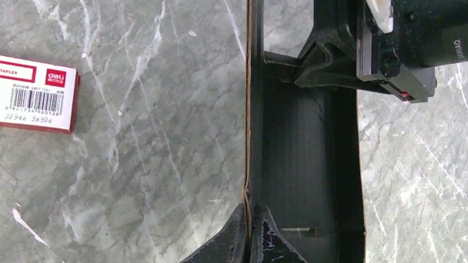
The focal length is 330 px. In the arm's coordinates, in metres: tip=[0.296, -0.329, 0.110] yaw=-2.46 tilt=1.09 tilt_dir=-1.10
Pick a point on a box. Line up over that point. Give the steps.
Box: pixel (9, 92)
Going straight down, the gripper lands at: (209, 216)
Error right in the image ≈ -0.120 m
Error up in the image ≈ 0.065 m
Image right, in the arm's axes = (cos(yaw), sin(yaw)) = (cos(-2.46), sin(-2.46)) = (-0.777, -0.630)
Image up, in the arm's axes = (-sin(yaw), cos(yaw)) = (0.630, -0.777)
Move = error right × image right + error up × image up = -0.120 × (-0.777, -0.630) + 0.065 × (0.630, -0.777) = (0.134, 0.025) m
Target = tip + move = (0.296, -0.329) + (0.134, 0.025) = (0.430, -0.304) m
Distance to move = √(0.134² + 0.025²) = 0.136 m
Already lined up (within 0.02 m)? 0.136 ≥ 0.02, so no
